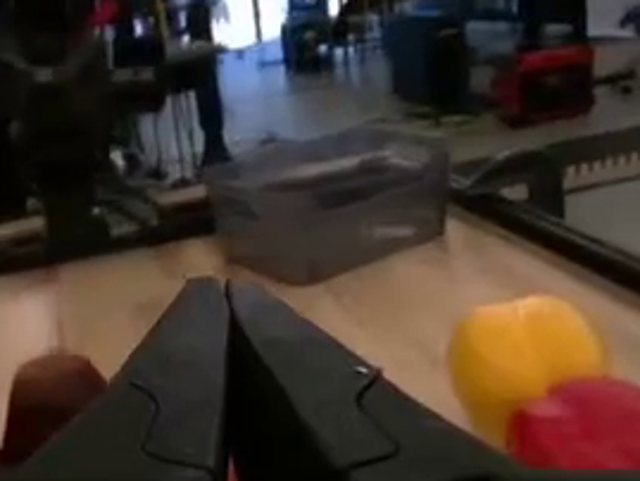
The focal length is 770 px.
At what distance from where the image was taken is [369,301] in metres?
0.610

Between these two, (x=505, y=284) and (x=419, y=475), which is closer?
(x=419, y=475)

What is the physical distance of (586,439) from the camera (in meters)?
0.320

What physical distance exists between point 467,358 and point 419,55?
181.37 inches

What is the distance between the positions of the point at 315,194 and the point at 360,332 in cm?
15.8

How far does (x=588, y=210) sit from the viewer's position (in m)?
3.156

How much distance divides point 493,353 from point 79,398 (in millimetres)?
204

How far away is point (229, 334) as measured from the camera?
88 mm

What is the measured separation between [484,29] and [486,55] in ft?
0.700

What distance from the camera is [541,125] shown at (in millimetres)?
4408

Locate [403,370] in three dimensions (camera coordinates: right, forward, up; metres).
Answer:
(0.048, 0.510, -0.080)

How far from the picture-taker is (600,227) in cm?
298.9

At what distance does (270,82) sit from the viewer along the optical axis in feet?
17.441

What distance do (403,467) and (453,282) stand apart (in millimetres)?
578

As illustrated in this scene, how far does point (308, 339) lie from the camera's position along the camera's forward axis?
0.087 m

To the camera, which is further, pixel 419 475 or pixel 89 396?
pixel 89 396

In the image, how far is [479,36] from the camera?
5.014 meters

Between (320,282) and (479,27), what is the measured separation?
4696mm

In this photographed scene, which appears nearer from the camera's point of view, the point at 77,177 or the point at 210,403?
the point at 210,403

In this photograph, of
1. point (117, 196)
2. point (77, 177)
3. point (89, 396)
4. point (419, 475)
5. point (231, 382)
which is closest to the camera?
point (419, 475)

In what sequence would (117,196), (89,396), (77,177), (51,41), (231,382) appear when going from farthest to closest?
(117,196) > (77,177) > (51,41) > (89,396) > (231,382)

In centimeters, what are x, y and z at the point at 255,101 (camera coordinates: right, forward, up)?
(-41.9, 498.9, 89.8)

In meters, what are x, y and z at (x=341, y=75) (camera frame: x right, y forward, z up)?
(0.137, 5.564, 1.172)
